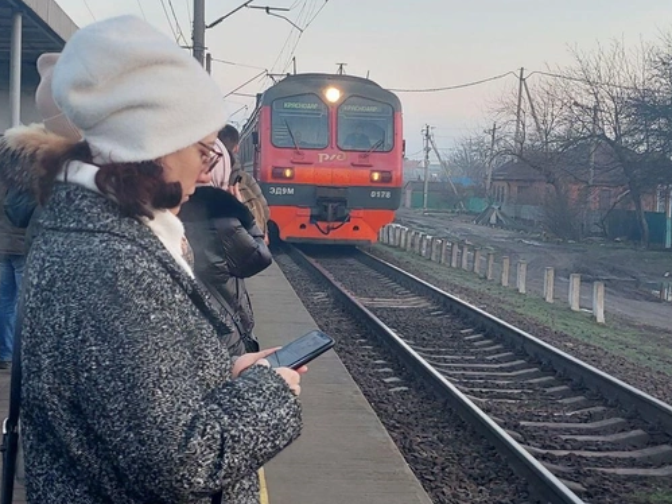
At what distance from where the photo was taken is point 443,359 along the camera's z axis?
1061 centimetres

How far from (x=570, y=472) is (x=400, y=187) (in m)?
14.6

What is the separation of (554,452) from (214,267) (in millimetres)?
3516

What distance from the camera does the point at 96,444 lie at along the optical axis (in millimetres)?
1690

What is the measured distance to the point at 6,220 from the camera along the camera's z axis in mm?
6615

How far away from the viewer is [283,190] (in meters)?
20.2

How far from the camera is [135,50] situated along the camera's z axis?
5.96 feet

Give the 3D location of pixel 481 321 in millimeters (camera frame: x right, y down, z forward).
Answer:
(1819, 867, 12586)

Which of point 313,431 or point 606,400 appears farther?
point 606,400

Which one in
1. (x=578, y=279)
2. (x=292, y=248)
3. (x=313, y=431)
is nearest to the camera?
(x=313, y=431)

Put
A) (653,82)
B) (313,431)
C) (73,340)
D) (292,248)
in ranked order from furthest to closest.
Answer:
1. (653,82)
2. (292,248)
3. (313,431)
4. (73,340)

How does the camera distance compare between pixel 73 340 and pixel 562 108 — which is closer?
pixel 73 340

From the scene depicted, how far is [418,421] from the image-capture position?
7.89m

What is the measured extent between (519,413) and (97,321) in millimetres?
6845

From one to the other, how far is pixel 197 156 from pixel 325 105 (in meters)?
18.9

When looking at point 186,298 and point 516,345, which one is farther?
point 516,345

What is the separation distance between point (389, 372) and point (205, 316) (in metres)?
8.06

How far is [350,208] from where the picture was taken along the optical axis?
67.2 ft

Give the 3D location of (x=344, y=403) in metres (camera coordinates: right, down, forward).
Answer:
(0.06, 1.14, 7.60)

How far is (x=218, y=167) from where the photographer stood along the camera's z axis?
17.4ft

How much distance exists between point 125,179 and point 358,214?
1894 centimetres

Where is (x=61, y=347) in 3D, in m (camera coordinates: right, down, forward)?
(-0.46, 0.16, 1.69)

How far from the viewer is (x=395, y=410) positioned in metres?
8.22
